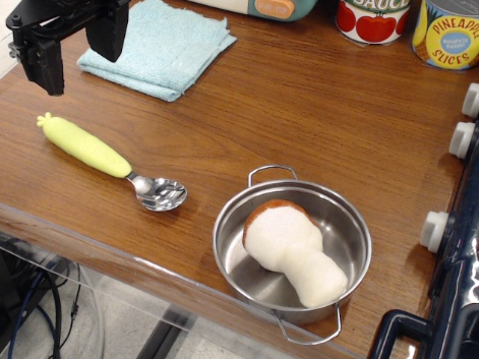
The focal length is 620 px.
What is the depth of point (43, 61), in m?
0.389
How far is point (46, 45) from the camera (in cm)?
38.3
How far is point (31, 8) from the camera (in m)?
0.380
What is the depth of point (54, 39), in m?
0.391
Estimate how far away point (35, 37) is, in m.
0.382
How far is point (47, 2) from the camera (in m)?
0.386
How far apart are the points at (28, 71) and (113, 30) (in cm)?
6.5
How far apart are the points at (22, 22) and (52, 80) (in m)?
0.048
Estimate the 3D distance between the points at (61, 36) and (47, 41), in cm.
2.1
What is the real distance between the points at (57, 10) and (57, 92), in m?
0.060
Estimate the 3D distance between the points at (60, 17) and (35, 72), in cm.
4.2
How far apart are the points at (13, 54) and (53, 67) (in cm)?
2.6
